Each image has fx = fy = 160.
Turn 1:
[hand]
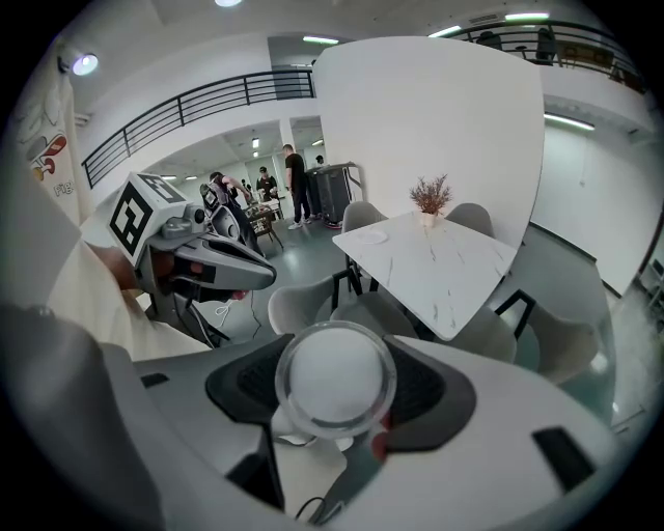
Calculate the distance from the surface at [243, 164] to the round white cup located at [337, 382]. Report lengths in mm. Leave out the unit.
5932
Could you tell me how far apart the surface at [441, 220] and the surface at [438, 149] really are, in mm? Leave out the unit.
1117
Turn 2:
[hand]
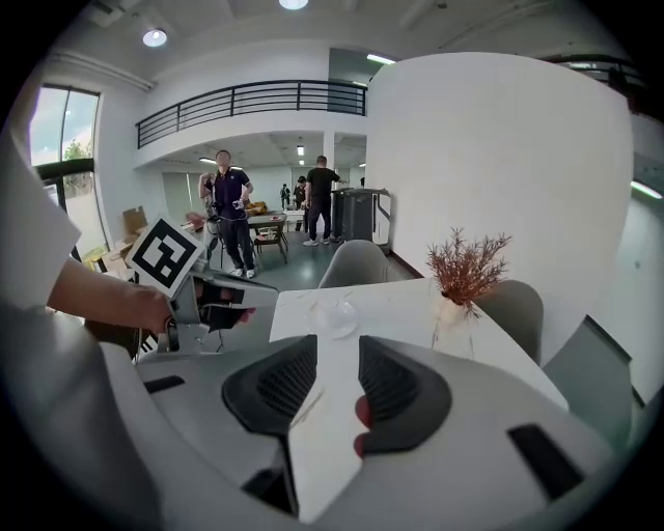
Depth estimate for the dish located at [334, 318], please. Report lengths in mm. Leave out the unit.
432
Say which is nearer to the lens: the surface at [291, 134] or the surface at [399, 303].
surface at [399, 303]
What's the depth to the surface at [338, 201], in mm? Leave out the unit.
2762
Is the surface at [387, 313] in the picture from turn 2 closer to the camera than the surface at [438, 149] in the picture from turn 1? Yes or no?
yes
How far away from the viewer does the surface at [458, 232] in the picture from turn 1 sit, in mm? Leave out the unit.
715
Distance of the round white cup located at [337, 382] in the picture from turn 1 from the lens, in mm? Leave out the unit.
64
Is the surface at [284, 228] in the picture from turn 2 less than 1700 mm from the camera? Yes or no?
no
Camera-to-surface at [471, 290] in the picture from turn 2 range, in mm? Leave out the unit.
326
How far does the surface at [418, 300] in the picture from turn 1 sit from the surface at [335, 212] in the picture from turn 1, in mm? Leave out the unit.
2437
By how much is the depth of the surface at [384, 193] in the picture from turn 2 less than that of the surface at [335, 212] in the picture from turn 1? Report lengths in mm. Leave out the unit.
478
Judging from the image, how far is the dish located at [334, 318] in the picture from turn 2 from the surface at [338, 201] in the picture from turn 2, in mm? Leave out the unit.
2656
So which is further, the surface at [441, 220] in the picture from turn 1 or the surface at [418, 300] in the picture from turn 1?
surface at [441, 220] in the picture from turn 1
